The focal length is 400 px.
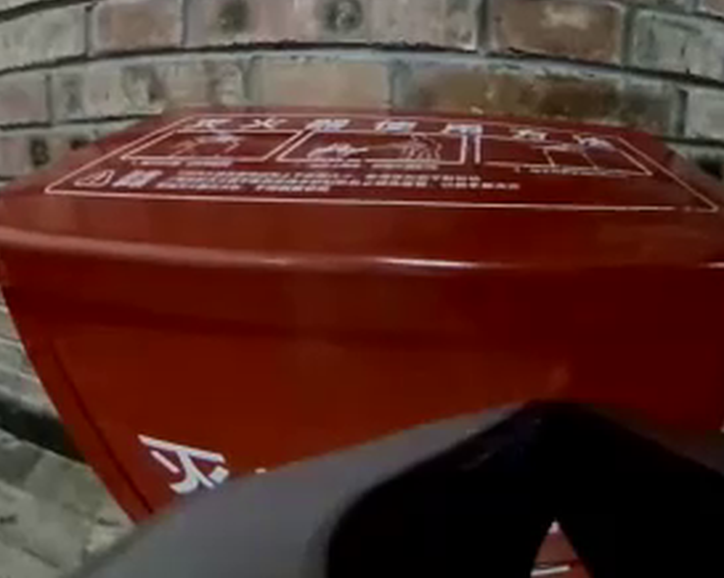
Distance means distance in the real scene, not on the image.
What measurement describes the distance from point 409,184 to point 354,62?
20.8 centimetres

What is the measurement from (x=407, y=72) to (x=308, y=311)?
0.242 meters

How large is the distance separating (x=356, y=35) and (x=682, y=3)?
275 mm

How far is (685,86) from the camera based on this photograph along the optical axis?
230 millimetres

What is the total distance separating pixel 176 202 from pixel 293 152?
0.197 ft

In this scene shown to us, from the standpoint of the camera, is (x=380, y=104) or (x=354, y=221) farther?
(x=380, y=104)

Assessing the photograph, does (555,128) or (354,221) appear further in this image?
(555,128)

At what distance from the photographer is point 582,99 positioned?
26.4cm

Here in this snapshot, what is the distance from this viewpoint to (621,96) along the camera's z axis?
0.830ft

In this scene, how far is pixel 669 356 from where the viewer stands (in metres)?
0.111

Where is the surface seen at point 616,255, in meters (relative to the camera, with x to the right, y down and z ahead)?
(0.068, -0.007, 0.094)

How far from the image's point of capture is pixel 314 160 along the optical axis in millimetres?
176

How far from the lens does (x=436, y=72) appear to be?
286 millimetres

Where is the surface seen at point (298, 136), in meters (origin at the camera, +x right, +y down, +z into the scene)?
(-0.036, -0.078, 0.211)

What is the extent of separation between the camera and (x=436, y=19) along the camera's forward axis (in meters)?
0.264

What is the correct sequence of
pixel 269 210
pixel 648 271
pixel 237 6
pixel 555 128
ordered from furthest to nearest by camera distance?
pixel 237 6
pixel 555 128
pixel 269 210
pixel 648 271

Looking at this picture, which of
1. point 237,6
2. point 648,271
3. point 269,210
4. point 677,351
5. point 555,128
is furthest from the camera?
point 237,6

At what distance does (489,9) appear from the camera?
249 mm

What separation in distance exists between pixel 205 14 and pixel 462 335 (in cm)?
34.3

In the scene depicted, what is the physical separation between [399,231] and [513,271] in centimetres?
3.7

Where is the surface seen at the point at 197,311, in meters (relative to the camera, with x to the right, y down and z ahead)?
(-0.051, 0.008, 0.133)

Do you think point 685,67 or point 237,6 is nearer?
point 685,67

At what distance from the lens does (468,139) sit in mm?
194
